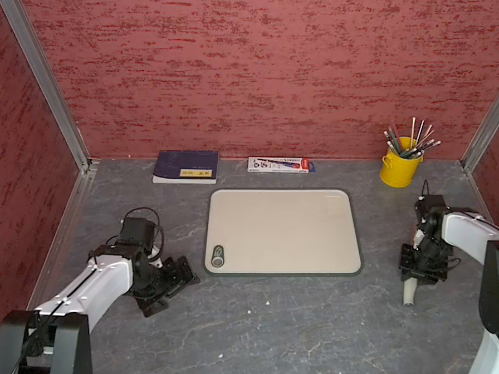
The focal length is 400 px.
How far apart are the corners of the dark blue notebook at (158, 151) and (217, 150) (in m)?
0.18
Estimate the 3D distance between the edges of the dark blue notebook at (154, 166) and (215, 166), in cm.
18.4
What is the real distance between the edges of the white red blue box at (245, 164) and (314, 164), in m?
0.21
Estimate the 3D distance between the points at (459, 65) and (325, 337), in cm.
74.9
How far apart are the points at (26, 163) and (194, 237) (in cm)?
44.3
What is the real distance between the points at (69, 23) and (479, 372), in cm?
107.6
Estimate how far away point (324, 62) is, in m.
1.01
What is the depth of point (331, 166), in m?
1.23
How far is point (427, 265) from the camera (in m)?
0.86
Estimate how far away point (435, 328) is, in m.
0.91
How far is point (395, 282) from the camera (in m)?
0.98
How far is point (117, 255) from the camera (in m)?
0.65
